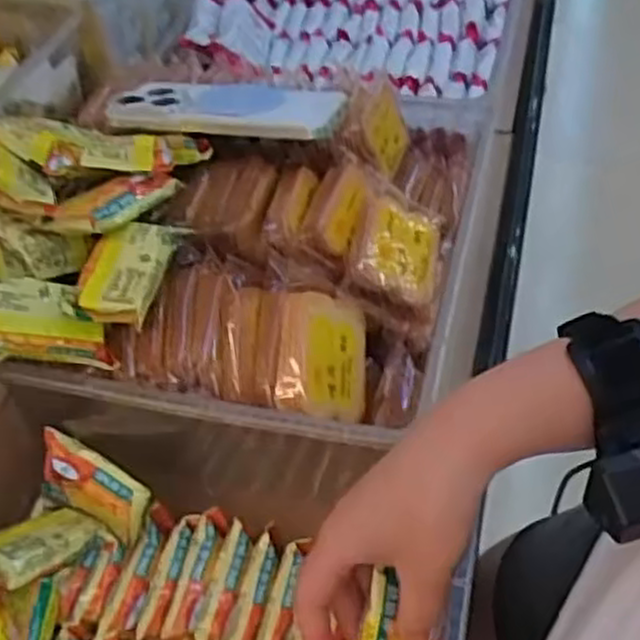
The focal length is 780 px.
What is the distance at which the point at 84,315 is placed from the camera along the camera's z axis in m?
0.437

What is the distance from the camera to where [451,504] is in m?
0.355

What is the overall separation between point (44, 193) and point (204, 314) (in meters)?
0.113

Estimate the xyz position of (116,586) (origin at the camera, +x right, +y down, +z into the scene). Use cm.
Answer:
(-12.2, 16.0, 47.5)

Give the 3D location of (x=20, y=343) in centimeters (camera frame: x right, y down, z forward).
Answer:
(-16.1, 1.3, 42.8)

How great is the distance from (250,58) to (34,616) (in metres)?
0.479

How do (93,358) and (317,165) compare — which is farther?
(317,165)

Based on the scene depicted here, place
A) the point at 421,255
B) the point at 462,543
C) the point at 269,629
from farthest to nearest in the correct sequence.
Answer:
the point at 421,255, the point at 269,629, the point at 462,543

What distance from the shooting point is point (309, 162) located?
20.86 inches

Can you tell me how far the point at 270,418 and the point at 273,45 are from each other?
0.440m

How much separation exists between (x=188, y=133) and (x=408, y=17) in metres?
0.356

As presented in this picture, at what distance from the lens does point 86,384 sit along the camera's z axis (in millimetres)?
461

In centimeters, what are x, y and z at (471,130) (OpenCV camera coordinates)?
(12.0, -15.0, 61.7)

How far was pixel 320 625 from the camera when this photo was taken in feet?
1.257

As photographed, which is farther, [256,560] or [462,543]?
[256,560]

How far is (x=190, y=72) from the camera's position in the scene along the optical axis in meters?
0.620

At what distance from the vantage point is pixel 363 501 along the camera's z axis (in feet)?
1.210

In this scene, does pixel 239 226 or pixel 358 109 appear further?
pixel 358 109

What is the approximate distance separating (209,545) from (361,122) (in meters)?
0.298

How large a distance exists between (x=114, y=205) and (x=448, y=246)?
0.224 meters

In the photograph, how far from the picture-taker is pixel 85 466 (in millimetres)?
480

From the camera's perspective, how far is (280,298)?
1.523ft

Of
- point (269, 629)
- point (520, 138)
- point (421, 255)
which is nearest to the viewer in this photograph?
point (269, 629)
